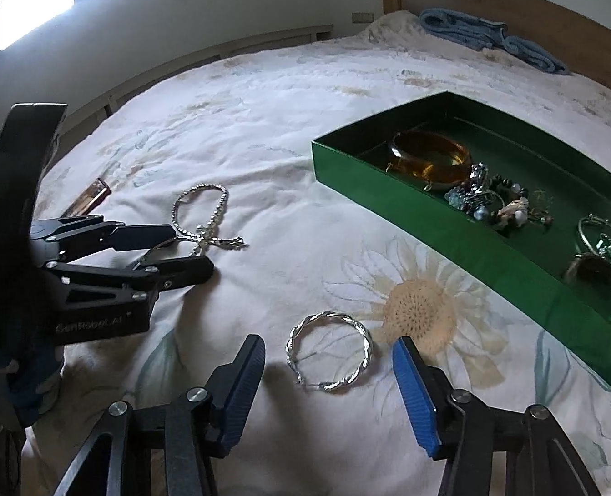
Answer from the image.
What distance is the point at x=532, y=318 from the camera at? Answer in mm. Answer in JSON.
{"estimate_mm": 109}
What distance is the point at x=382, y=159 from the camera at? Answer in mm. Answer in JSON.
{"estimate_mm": 221}
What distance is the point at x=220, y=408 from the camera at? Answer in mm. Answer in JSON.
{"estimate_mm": 68}
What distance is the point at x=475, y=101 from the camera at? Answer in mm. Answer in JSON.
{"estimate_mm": 250}
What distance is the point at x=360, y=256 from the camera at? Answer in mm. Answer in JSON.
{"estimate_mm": 155}
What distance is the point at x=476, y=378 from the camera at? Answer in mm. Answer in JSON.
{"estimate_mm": 97}
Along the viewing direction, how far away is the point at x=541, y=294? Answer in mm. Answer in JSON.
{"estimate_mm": 101}
